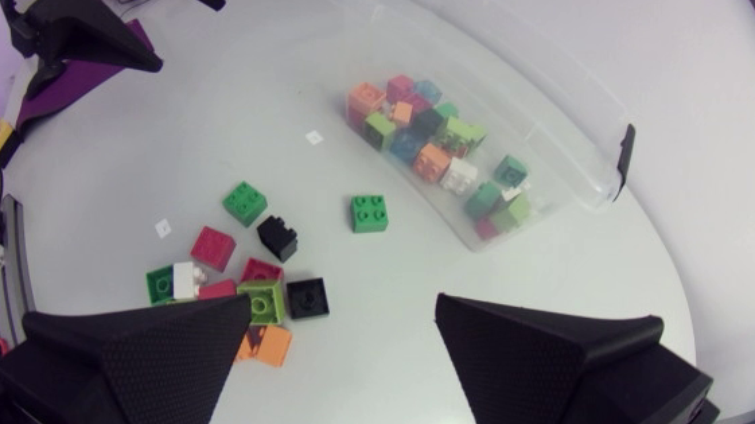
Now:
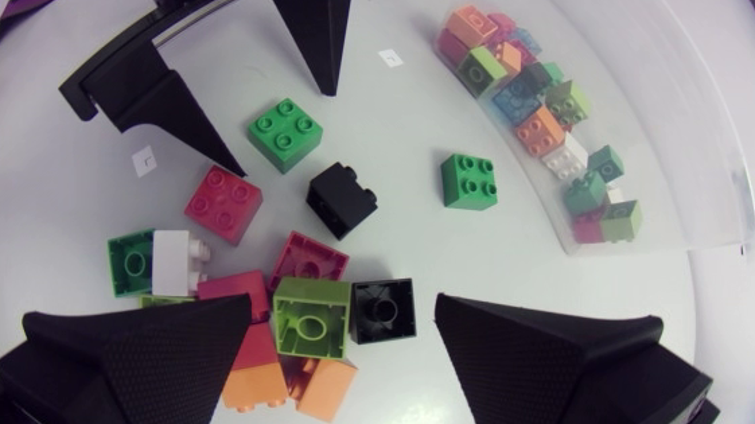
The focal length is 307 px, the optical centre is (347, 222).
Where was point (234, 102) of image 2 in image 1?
[214, 187]
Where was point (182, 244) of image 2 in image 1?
[189, 269]
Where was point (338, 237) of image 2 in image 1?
[282, 261]
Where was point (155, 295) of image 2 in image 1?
[175, 299]
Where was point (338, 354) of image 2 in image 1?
[276, 321]
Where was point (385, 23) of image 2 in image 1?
[310, 110]
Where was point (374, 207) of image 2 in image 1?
[293, 239]
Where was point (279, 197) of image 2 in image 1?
[245, 241]
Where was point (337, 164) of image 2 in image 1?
[271, 217]
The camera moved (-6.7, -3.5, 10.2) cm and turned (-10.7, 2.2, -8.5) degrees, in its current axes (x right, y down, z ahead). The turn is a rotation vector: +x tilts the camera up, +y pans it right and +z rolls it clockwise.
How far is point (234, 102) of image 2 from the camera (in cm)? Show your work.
Same point in image 1: (214, 187)
Lens distortion: too large to triangulate
Depth ≈ 18.5 cm
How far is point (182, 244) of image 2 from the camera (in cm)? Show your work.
Same point in image 1: (189, 269)
Lens distortion: too large to triangulate
Depth ≈ 13.0 cm
